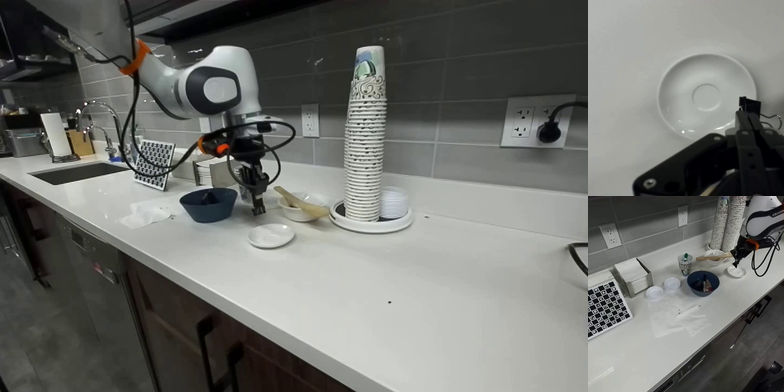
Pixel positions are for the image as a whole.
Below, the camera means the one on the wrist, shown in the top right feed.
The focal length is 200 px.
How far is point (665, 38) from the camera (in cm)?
22.3
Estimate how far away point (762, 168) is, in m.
0.089
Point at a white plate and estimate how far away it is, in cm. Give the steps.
Pixel: (706, 68)
Endpoints: (672, 130), (733, 59)
Size in the image = √((733 − 672)² + (130 − 59)²) = 94 px
Real size ≈ 11.5 cm
Distance = focal length × real size / size in the image = 200 × 11.5 / 94 = 24.5 cm
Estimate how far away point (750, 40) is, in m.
0.223
